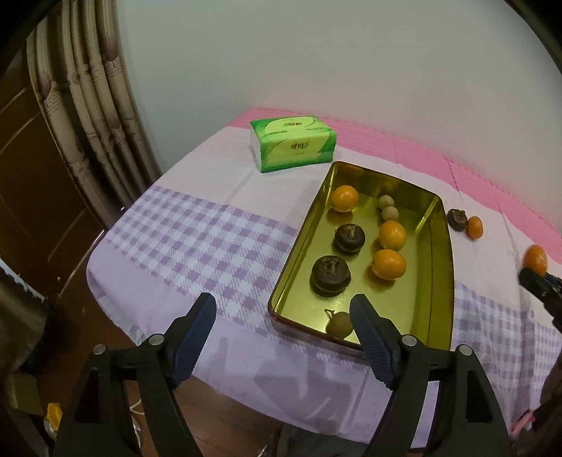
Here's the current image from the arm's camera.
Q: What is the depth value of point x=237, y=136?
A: The estimated depth of point x=237, y=136 from the camera is 44 centimetres.
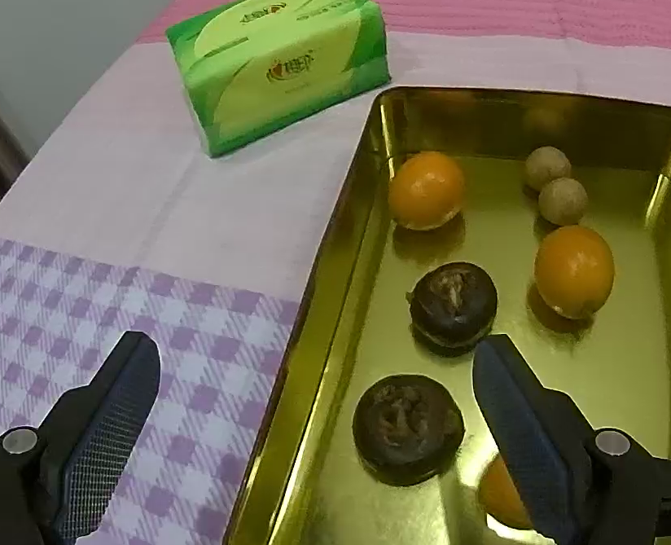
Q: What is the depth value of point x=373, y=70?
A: The estimated depth of point x=373, y=70 from the camera is 31 centimetres.
